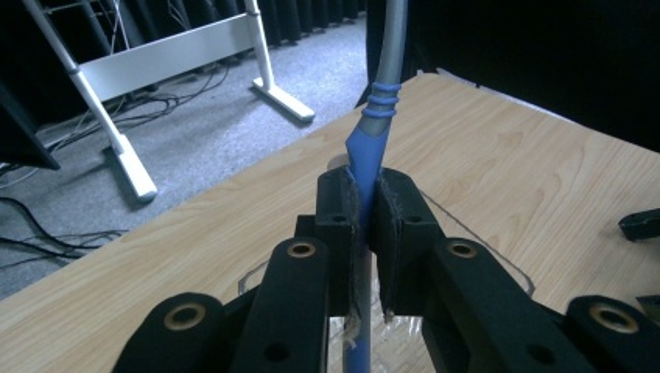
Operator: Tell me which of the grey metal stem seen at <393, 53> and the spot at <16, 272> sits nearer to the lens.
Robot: grey metal stem seen at <393, 53>
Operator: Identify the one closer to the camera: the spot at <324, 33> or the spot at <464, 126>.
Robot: spot at <464, 126>
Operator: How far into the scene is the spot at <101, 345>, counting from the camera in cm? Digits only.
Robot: 25.8
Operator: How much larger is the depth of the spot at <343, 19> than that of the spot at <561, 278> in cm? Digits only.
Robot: 219.7
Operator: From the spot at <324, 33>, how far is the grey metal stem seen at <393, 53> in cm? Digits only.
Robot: 249.8
